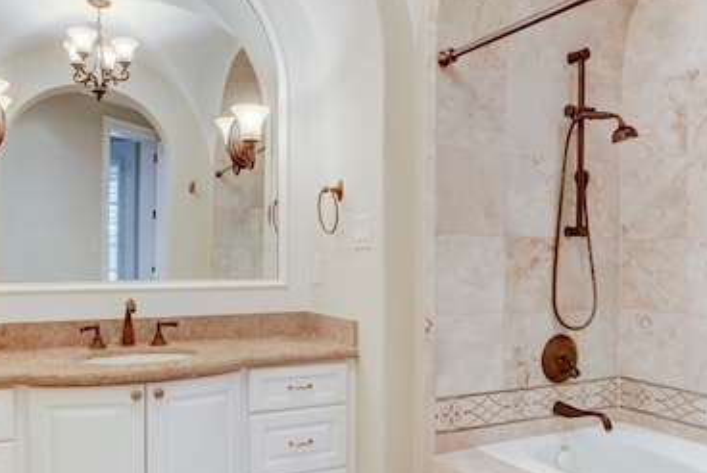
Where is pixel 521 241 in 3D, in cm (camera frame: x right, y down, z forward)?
(65, 2, 238)

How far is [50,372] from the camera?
1.94 m

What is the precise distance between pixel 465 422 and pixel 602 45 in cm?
164

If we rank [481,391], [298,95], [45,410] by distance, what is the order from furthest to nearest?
[298,95], [481,391], [45,410]

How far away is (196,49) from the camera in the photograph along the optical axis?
2793mm

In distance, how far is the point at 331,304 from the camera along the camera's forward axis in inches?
104

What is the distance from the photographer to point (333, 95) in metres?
2.66

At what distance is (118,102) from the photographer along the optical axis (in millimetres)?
2659

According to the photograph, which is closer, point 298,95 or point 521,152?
point 521,152

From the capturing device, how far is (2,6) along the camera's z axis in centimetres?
248

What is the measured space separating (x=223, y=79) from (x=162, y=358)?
1.25 metres

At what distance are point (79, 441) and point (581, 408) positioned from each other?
191 centimetres

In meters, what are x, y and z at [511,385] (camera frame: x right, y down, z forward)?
(0.62, 0.58, 2.35)

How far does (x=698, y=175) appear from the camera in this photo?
2335 mm

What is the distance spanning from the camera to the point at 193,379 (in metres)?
2.10

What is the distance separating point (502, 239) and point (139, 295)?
1470 millimetres

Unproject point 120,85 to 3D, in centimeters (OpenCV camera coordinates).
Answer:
(-97, -62, 266)

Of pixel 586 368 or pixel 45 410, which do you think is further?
pixel 586 368

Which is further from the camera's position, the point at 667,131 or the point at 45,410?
the point at 667,131

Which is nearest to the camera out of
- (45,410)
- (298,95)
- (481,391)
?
(45,410)

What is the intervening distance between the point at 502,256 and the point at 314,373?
849 millimetres

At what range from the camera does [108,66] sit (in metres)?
2.64

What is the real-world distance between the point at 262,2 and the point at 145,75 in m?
0.60
